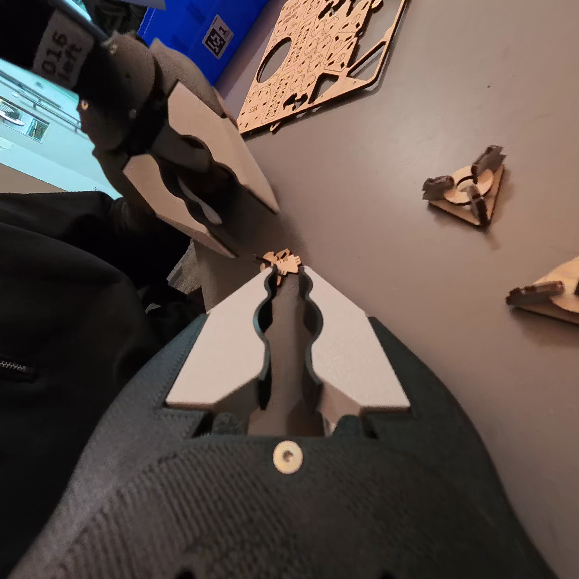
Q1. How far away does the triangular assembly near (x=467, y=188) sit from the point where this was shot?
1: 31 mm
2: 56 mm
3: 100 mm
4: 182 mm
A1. 3

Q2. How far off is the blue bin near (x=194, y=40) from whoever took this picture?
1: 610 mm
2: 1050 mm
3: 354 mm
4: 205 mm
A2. 3

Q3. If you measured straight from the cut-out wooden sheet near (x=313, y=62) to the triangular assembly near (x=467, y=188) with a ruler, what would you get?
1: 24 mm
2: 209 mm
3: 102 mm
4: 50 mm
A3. 2

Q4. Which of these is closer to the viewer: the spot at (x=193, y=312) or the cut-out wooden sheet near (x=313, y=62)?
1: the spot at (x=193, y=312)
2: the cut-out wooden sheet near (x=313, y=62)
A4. 2

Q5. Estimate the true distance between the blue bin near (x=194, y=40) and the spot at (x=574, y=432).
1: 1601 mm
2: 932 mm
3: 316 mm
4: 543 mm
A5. 4

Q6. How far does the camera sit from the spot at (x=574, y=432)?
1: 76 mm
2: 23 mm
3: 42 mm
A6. 1

